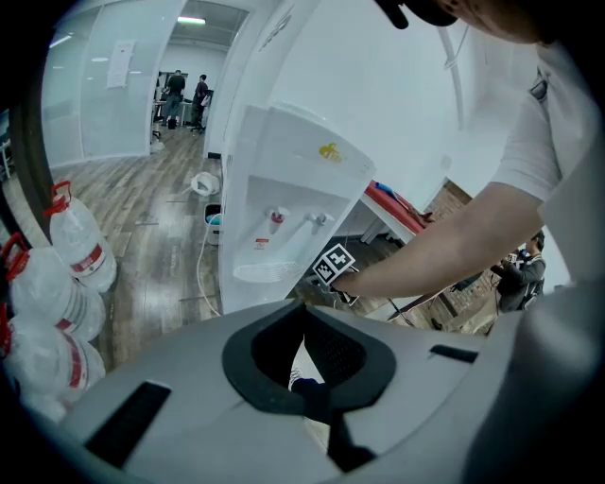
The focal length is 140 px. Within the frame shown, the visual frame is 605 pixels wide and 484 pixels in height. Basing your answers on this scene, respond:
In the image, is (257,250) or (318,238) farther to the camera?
(318,238)

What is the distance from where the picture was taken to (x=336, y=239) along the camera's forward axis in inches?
59.71

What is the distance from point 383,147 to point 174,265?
158.7 cm

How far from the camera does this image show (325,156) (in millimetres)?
217

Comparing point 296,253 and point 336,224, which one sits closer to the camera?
point 336,224

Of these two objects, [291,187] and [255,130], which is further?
[291,187]

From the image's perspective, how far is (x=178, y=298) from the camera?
1.900 feet

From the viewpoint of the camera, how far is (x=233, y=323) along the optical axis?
6.6 cm

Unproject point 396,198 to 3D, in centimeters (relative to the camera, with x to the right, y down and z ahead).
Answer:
(53.7, -23.9, 72.4)

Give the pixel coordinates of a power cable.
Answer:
[198, 262]

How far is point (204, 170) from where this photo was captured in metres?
1.547

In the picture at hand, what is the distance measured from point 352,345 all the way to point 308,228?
0.344 metres

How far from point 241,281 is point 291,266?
0.171 metres

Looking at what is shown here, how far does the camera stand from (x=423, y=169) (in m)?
1.330

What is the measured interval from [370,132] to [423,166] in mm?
1187

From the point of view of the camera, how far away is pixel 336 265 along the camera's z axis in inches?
14.36

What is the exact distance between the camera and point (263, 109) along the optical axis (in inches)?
5.32

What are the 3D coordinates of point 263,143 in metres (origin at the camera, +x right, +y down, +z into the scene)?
(-0.054, -0.130, 0.168)
